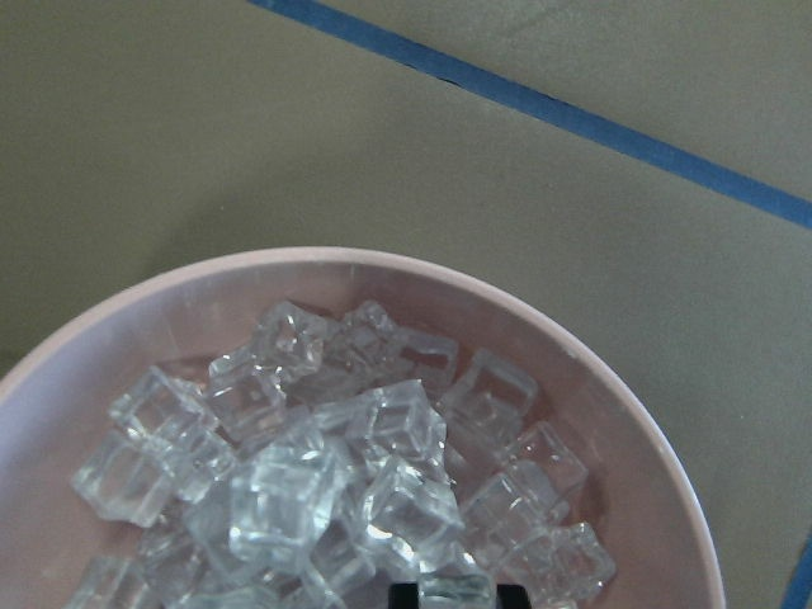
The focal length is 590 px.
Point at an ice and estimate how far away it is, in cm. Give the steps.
Pixel: (119, 481)
Edge pixels: (89, 458), (157, 513)
Size in the image = sqrt((157 - 89)^2 + (513 - 458)^2) = 87 px
Real size: about 2.8 cm
Distance = focal length * real size / size in the image = 590 * 2.8 / 87 = 19.0 cm
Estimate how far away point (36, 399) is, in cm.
14.9
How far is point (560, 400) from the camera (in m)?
0.178
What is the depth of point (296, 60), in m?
0.236
